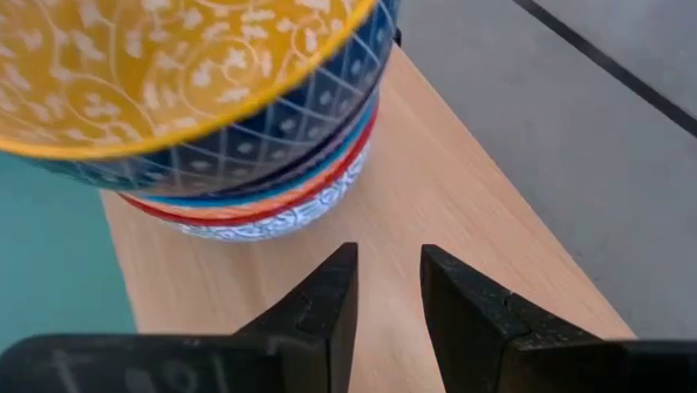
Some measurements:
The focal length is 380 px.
Input: Tell me the distance from the viewpoint to the top bowl at column 151, row 52. Roughly is fine. Spell it out.
Output: fifteen centimetres
Input: Judging by depth only, is the spot at column 527, row 35 nearer to the viewer than the spot at column 373, row 334?
Output: no
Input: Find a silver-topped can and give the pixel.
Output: can't see any silver-topped can
